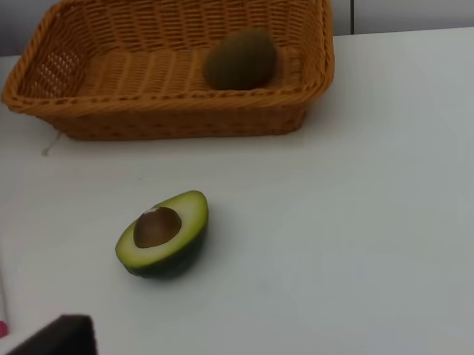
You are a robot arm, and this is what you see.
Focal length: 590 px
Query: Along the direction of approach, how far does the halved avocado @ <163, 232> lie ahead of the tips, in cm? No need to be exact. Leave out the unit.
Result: 29
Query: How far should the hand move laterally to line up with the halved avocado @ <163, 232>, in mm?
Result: 99 left
